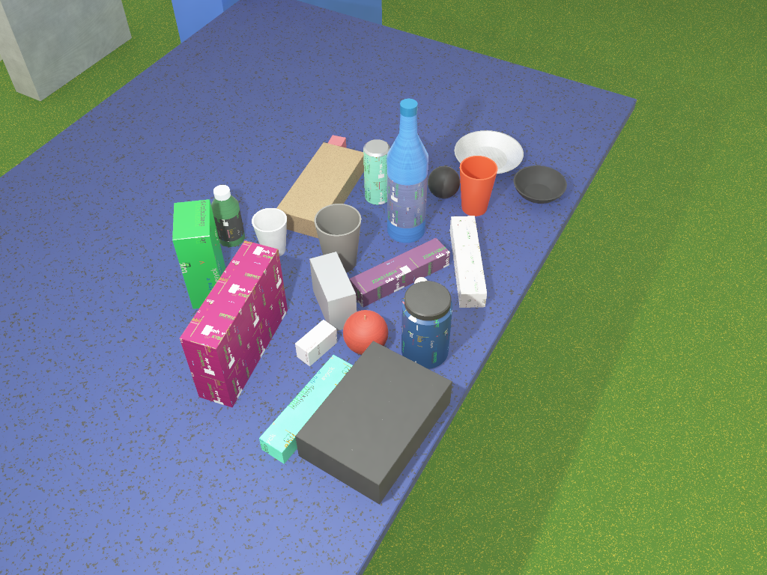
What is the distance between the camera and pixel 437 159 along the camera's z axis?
1702 millimetres

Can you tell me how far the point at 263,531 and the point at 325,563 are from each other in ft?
0.346

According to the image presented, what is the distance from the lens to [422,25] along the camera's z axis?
364.0 cm

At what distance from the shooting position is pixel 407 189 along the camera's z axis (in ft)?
4.683

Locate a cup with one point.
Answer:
[476, 188]

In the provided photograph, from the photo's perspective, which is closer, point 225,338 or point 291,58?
point 225,338

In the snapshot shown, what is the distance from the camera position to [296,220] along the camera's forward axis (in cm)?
152.6

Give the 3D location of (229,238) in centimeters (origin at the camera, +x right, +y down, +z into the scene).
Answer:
(-29.9, -9.5, 151.0)

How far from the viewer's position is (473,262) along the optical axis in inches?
56.77

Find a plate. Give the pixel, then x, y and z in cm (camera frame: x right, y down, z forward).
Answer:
(490, 148), at (23.8, -30.8, 171.8)

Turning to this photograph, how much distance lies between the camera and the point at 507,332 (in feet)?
7.982

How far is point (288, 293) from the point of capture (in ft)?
4.743

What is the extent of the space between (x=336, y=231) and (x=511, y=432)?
3.248 ft

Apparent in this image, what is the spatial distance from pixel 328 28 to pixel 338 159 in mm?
603

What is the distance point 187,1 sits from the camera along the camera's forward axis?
2213 mm

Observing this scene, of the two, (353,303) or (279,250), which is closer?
(353,303)

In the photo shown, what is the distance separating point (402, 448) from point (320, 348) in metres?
0.259

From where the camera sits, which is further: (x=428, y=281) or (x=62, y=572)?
(x=428, y=281)

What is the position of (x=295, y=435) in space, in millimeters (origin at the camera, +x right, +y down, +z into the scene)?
(-137, 230, 1205)
